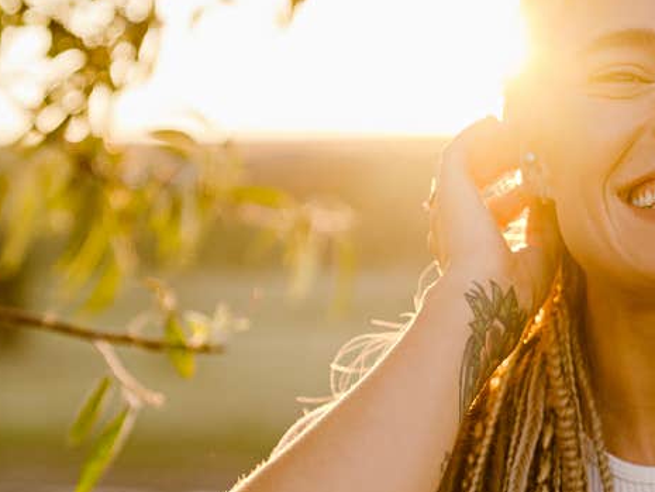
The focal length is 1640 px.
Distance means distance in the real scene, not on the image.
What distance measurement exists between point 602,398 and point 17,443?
2295cm

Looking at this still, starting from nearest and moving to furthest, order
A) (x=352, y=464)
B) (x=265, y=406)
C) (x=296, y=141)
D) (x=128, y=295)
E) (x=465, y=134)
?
(x=352, y=464)
(x=465, y=134)
(x=265, y=406)
(x=128, y=295)
(x=296, y=141)

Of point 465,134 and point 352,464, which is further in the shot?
point 465,134

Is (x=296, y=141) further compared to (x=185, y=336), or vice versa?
(x=296, y=141)

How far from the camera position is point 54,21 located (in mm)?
2600

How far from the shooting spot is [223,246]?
41.1m

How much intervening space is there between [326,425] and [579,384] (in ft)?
1.35

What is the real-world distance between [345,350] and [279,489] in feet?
1.76

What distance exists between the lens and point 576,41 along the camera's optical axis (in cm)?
220

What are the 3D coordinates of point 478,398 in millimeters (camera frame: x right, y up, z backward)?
(217, -220, -2364)

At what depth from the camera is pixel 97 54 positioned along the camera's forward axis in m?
2.61

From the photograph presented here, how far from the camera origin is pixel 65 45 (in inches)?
102

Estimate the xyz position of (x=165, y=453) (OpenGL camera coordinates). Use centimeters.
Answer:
(-221, -284, -2277)

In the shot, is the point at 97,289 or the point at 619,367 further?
the point at 97,289

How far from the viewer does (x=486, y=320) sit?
2.23 metres

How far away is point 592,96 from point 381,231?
38113 mm

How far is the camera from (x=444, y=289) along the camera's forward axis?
7.34 feet

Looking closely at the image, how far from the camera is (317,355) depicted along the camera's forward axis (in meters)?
30.5

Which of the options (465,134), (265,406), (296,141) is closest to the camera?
(465,134)

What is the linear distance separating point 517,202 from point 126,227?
746mm

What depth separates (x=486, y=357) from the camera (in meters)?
2.22

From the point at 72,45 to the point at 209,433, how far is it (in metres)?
21.6

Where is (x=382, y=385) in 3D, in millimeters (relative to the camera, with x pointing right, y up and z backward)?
(72, -182, -2148)
